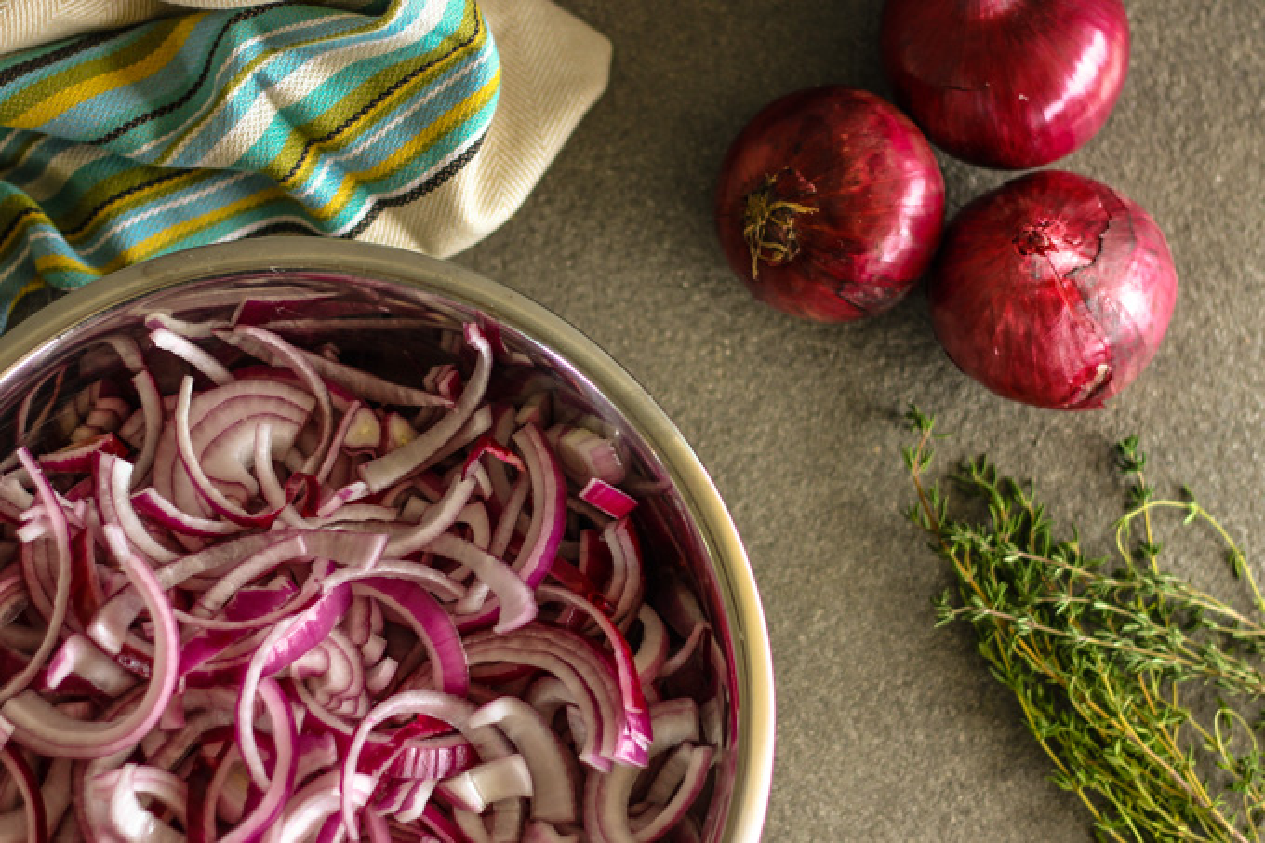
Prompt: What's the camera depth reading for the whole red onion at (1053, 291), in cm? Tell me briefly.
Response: Its depth is about 41.1 cm.

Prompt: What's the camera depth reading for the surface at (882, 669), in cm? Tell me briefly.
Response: Its depth is about 46.3 cm.

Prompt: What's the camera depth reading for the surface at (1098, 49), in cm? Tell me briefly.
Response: Its depth is about 41.9 cm.

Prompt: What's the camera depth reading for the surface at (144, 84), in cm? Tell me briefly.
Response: Its depth is about 40.9 cm.

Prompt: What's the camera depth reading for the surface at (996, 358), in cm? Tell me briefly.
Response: Its depth is about 42.3 cm.

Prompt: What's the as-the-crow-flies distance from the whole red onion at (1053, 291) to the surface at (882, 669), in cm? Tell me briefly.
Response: Roughly 14.3 cm.

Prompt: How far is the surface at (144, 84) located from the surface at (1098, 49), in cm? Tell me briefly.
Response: About 29.8 cm.

